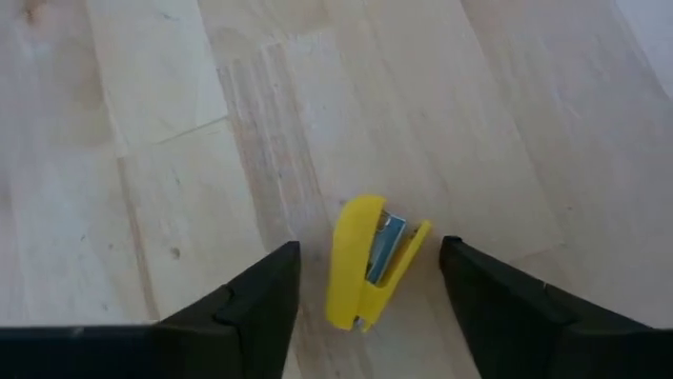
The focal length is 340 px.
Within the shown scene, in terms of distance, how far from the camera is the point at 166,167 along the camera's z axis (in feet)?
0.33

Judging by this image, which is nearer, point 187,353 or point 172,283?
point 187,353

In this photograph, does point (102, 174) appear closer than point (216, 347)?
No

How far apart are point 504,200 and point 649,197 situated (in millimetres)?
35

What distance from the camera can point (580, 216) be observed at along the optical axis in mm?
85

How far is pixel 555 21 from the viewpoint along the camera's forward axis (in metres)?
0.09

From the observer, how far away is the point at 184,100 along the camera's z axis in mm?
101

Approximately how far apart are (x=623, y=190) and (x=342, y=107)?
0.07 metres

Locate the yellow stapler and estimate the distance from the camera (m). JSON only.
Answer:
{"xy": [367, 262], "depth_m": 0.088}

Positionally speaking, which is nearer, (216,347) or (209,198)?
(216,347)

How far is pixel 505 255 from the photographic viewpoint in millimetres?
87

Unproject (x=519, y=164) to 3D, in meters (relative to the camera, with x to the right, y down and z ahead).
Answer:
(0.046, -0.007, 0.087)

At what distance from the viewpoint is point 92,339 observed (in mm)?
35

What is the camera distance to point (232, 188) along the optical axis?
0.322 feet

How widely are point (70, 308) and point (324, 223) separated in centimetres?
8.3

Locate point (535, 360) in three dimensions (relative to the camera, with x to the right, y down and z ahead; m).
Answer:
(0.037, 0.032, 0.064)

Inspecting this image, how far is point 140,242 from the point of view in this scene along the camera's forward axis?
0.330 ft
